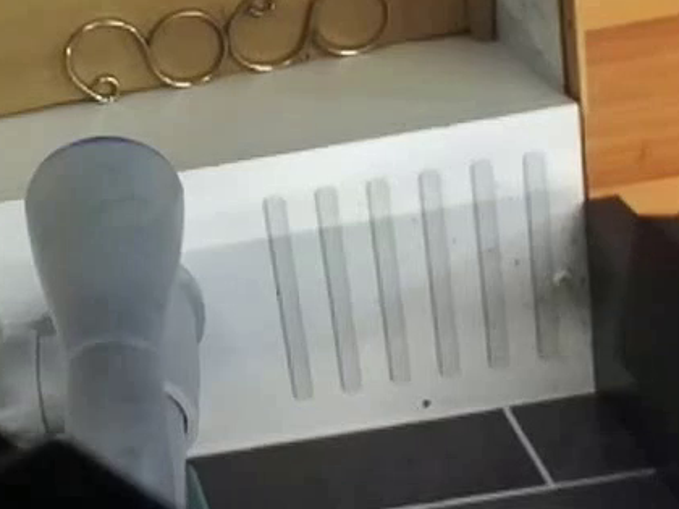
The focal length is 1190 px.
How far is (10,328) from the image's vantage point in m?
0.450

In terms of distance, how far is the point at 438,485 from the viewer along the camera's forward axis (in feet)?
1.448

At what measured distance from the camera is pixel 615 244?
17.04 inches

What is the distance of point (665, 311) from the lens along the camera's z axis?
0.528ft

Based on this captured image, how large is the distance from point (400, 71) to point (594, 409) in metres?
0.145

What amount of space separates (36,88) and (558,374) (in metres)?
0.242

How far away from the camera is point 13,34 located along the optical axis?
0.490 metres

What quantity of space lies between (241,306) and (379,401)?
6.5 cm

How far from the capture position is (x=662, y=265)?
0.529ft

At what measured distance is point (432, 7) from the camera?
503 mm

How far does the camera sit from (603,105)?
1.410ft

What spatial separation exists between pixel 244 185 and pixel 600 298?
0.435 feet

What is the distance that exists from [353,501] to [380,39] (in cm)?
19.1

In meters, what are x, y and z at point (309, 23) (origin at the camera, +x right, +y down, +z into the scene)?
(-0.013, -0.097, 0.499)

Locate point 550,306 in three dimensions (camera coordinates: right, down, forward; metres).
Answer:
(0.074, 0.018, 0.458)

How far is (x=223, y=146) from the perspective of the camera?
440 millimetres

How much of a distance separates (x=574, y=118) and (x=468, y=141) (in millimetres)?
36

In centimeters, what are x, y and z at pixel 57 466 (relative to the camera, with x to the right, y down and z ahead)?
(-2.2, 1.7, 9.4)
